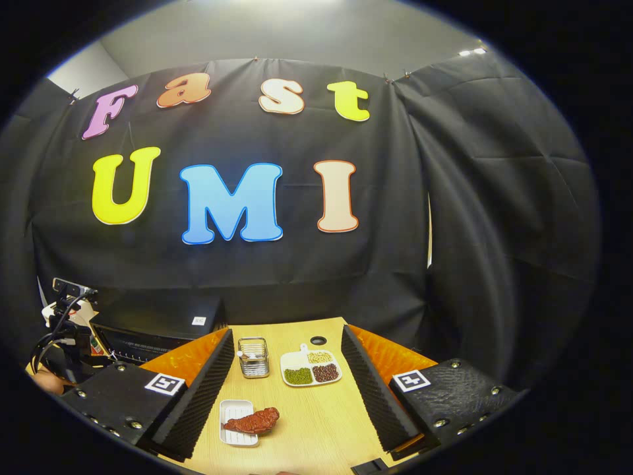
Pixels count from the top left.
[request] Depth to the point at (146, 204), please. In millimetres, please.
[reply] 539 millimetres
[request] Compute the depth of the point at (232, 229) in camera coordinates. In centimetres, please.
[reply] 65.8 centimetres
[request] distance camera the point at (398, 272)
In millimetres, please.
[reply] 818 millimetres
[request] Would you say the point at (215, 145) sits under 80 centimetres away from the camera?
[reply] Yes
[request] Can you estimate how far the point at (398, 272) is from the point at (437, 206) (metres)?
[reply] 0.347 metres
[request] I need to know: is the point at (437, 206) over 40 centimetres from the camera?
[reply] Yes
